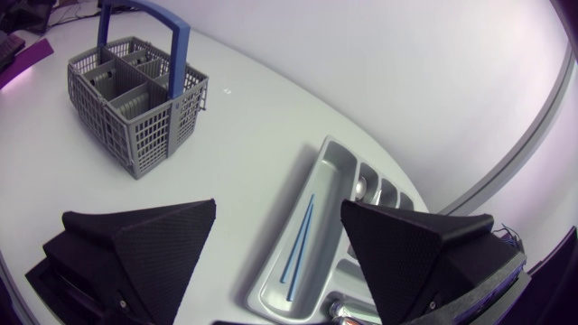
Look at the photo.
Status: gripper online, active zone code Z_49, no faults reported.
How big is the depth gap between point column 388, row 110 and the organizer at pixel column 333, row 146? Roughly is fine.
198 mm
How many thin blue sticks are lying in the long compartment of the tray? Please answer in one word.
Two
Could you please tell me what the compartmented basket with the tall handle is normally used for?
Holding cutlery in a dishwasher
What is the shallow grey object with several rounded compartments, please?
A cutlery tray
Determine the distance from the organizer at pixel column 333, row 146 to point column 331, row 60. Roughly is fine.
343 mm
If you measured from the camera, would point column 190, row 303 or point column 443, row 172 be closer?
Point column 190, row 303
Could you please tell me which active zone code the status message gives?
Z_49
